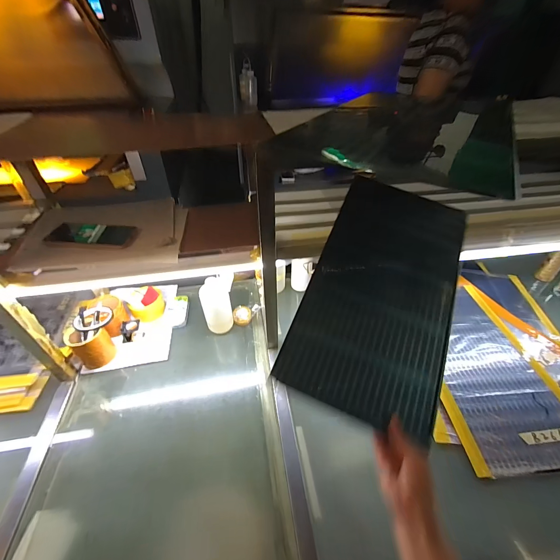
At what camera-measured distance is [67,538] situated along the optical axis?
1.612 feet

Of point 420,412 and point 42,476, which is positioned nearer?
point 420,412

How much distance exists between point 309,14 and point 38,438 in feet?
9.28

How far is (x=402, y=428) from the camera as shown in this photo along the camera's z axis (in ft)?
1.35

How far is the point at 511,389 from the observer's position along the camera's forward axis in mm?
670

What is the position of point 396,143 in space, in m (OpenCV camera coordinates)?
(0.705, -0.825, 1.707)

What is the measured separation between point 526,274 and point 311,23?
2.28 m

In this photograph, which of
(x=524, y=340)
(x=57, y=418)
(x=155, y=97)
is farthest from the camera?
(x=155, y=97)

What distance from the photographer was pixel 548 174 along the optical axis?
1.25 m

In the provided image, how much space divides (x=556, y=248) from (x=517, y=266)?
4.97 inches

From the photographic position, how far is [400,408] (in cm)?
42.5

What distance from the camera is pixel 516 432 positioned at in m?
0.60

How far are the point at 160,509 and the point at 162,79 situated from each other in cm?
233.6

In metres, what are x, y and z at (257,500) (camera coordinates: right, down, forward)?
(-0.043, 0.411, 0.528)

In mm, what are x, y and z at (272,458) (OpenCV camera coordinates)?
(-16, 360, 568)

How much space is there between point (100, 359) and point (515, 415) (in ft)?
3.23

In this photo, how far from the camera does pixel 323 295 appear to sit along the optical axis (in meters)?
0.50

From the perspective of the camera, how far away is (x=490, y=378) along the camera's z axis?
2.274ft

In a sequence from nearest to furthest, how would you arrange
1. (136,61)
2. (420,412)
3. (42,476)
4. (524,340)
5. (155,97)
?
(420,412)
(42,476)
(524,340)
(136,61)
(155,97)

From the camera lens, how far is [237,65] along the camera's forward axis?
2.01 m

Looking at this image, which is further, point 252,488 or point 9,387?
point 9,387

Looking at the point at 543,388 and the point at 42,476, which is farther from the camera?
the point at 543,388

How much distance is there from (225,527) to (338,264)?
1.694 ft
